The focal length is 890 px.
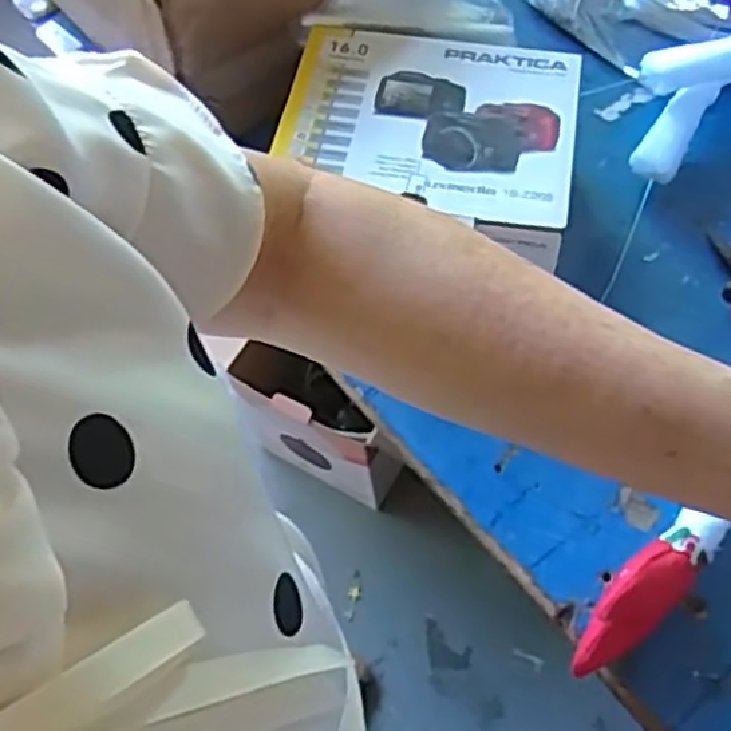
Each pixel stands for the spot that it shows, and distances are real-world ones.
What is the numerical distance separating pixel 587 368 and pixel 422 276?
68 mm

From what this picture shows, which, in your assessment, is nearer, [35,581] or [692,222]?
[35,581]

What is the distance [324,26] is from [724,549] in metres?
0.494

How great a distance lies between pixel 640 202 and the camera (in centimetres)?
75.4

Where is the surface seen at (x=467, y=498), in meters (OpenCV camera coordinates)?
(0.075, 0.090, 0.637)

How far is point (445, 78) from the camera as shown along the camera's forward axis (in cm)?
66.9

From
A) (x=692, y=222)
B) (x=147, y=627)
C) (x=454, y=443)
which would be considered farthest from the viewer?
(x=692, y=222)

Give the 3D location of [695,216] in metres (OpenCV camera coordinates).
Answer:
(0.282, -0.128, 0.729)

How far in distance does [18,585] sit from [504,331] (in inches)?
6.94

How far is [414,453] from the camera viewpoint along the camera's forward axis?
0.656 m

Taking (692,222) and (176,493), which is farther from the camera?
(692,222)

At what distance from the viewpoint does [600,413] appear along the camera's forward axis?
0.996 feet

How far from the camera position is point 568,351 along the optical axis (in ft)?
0.997

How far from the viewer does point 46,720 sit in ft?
0.663

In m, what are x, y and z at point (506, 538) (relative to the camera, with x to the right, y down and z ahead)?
(0.099, 0.115, 0.620)

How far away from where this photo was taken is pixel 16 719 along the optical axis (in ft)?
0.650

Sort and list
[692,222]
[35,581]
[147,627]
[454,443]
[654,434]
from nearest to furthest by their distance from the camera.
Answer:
[35,581]
[147,627]
[654,434]
[454,443]
[692,222]

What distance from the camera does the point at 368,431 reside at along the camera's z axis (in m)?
1.201

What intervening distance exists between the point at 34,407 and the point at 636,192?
2.120 ft

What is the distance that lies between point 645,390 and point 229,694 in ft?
0.520

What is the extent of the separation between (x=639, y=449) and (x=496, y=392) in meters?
0.054

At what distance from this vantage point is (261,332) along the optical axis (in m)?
0.360

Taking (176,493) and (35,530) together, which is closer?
(35,530)
